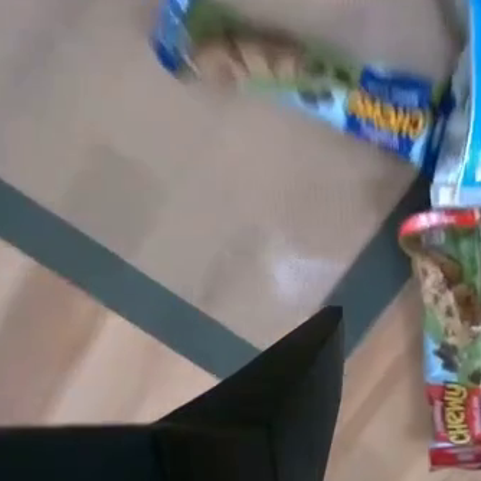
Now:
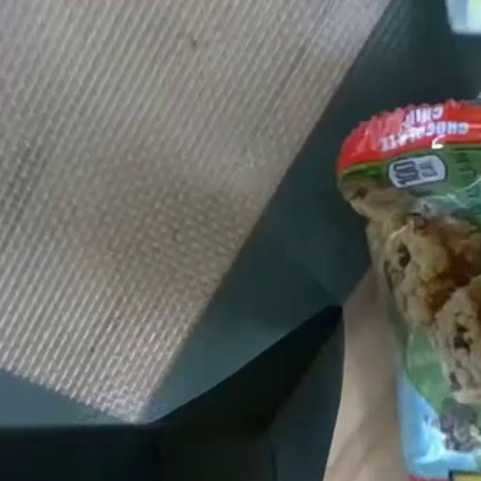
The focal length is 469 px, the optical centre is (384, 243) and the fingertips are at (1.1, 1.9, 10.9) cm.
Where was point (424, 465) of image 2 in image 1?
[432, 377]
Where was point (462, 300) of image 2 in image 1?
[449, 294]
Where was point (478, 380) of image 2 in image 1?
[456, 332]
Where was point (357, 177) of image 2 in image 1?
[407, 239]
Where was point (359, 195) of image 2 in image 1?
[407, 246]
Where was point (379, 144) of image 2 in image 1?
[417, 226]
